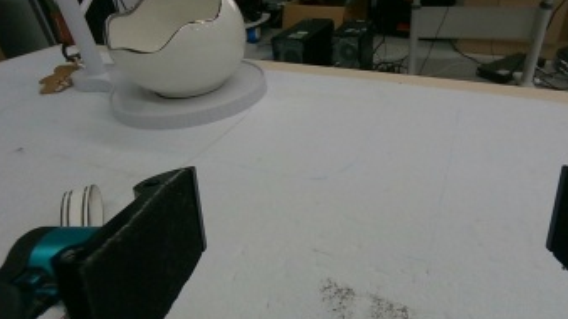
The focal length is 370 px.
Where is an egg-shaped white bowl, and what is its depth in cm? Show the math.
Location: (177, 39)
Opposite edges: (114, 63), (242, 20)
Size in pixels = sqrt((242 - 114)^2 + (63 - 20)^2) = 135 px
Actual size ≈ 12.8 cm
Depth = focal length * actual size / size in pixels = 370 * 12.8 / 135 = 35.1 cm
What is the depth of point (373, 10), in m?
2.820
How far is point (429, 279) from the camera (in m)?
0.197
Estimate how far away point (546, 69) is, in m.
1.826
